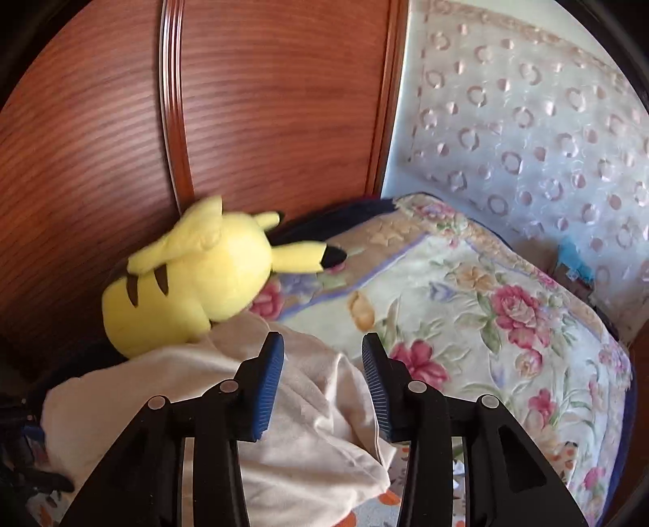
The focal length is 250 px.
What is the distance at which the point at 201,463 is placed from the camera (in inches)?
1.83

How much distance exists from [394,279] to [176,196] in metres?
0.552

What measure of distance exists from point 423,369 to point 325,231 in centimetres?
43.1

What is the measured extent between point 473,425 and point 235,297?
0.450 metres

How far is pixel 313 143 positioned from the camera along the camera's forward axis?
671 mm

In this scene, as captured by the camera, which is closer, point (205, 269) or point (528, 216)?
point (205, 269)

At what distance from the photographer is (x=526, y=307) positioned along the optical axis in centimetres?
60.0

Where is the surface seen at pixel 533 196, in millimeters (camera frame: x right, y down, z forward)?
(1222, -478, 1066)

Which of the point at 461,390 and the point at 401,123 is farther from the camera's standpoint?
the point at 401,123

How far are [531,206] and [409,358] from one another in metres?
1.353

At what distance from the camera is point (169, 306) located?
1.245 feet

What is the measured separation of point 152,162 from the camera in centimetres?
42.2

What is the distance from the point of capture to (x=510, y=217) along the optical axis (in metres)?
1.241

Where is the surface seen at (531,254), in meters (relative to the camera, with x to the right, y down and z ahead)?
(1.285, -0.148, 1.201)

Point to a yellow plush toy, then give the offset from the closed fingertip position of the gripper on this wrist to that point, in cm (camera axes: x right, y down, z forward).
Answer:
(195, 276), offset (-22.1, -4.0, 26.7)

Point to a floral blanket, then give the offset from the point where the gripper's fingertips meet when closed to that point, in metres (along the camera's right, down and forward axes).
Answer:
(486, 315), offset (0.427, 0.063, 0.447)

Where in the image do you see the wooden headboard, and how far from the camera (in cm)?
[263, 101], 49.2 cm

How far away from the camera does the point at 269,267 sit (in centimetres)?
49.7

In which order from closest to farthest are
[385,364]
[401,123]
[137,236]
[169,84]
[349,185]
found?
[385,364] → [169,84] → [137,236] → [349,185] → [401,123]

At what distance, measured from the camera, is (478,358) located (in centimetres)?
48.4
